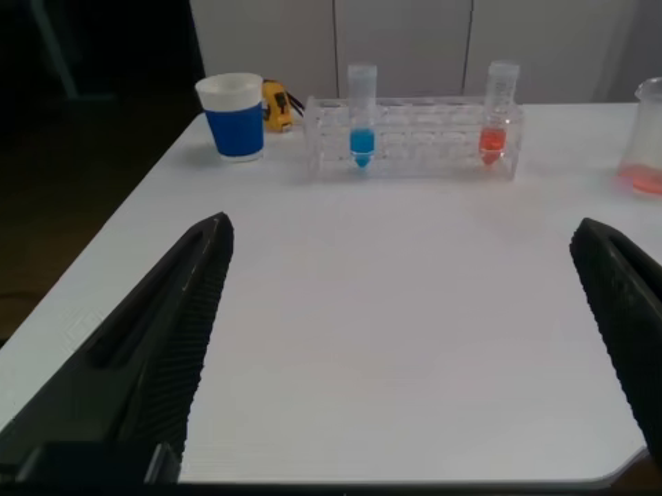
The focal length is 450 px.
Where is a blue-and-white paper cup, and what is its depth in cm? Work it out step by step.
Pixel: (228, 90)
Endpoints: (229, 73), (229, 159)
Apparent size = 159 - 73 = 86 px
True size ~ 10.6 cm
Distance = focal length * true size / apparent size = 450 * 10.6 / 86 = 55.5 cm
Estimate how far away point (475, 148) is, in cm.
49.8
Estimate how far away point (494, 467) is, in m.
0.245
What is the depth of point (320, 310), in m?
0.347
